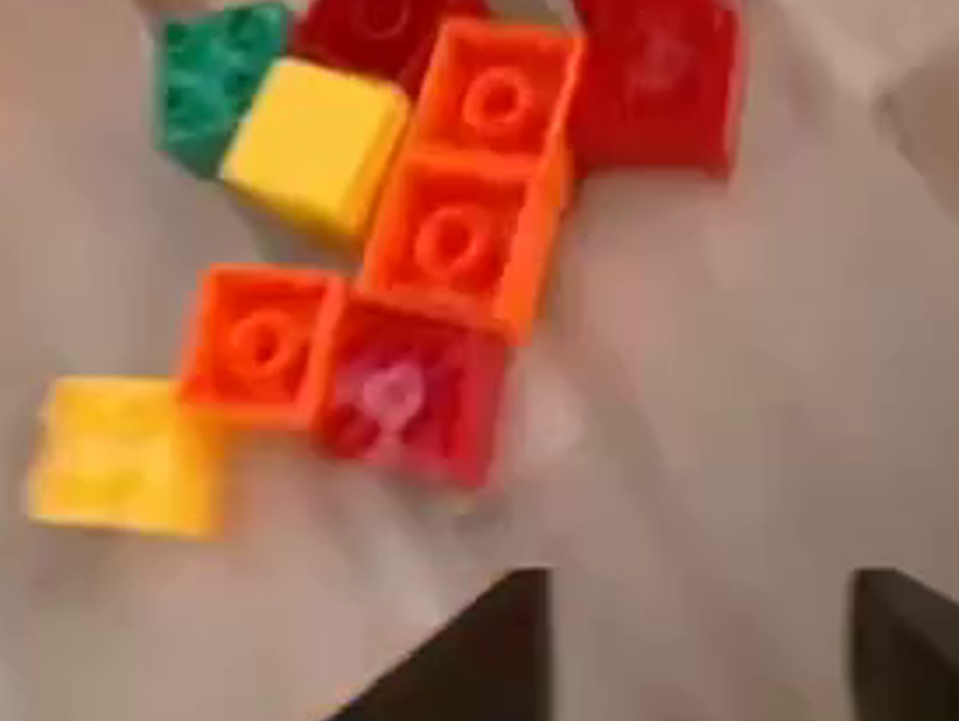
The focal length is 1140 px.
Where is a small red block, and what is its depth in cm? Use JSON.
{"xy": [663, 78], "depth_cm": 23.5}
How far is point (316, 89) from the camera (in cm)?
23.8
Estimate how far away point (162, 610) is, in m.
0.250
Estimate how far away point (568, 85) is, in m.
0.234
